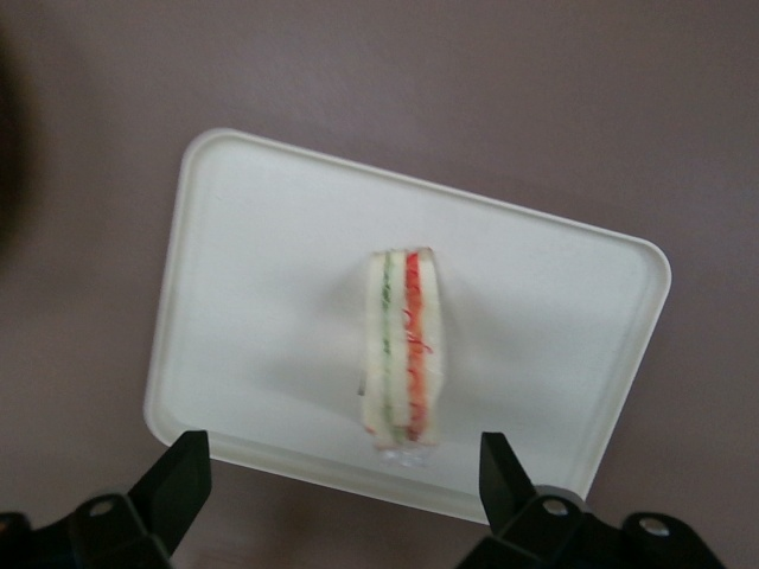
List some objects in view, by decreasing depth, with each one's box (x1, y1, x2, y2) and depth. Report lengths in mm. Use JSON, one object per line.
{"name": "white tray", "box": [145, 130, 670, 522], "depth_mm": 364}
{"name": "wrapped sandwich", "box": [362, 248, 444, 463], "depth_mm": 332}

